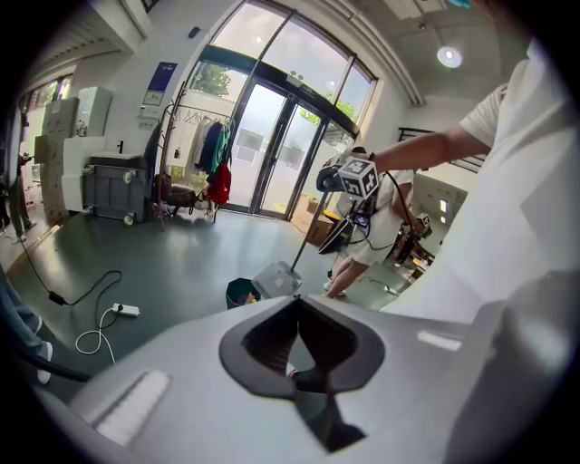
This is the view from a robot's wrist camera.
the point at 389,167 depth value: 30.0 centimetres
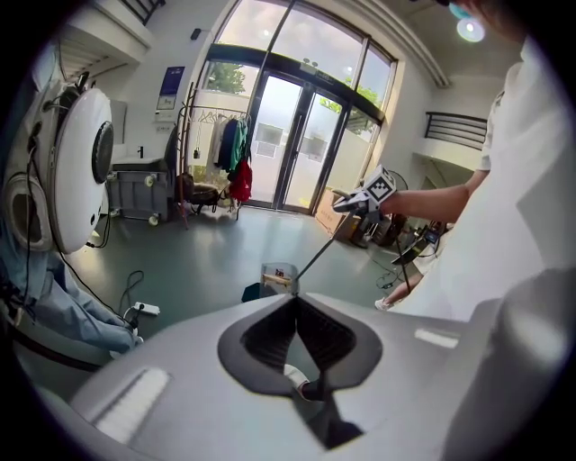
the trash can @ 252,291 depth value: 83.7 centimetres
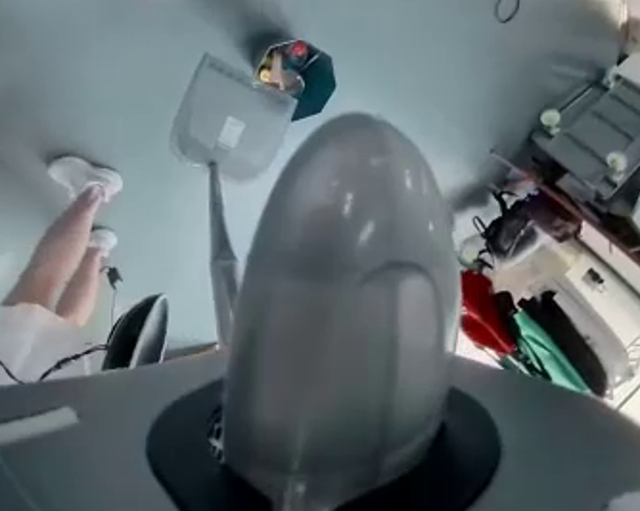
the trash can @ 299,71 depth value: 79.6 centimetres
